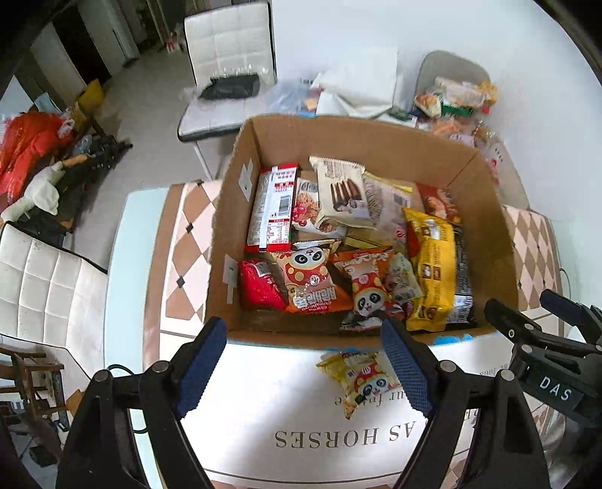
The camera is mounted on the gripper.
Operator: Find the distance between the surface at (311, 135) and the camera.
Robot: ~268 mm
Operator: camera to the box at (485, 210) distance pls
Robot: ~241 mm
Operator: Which one is more distant from the lens: the table at (124, 263) or the panda bag at (312, 282)?
Robot: the table
Operator: Report the depth value at the surface at (359, 293).
Robot: ~238 mm
Operator: Which is farther away in this picture, the red-white pack at (272, 210) or the yellow bag at (432, 267)?
Robot: the red-white pack
Operator: How much is the distance from the box at (485, 210) to the panda bag at (312, 282)?
Robot: ~258 mm
Operator: Next, the distance between the red bag at (259, 286) and the wafer pack at (342, 192).
Robot: ~147 mm
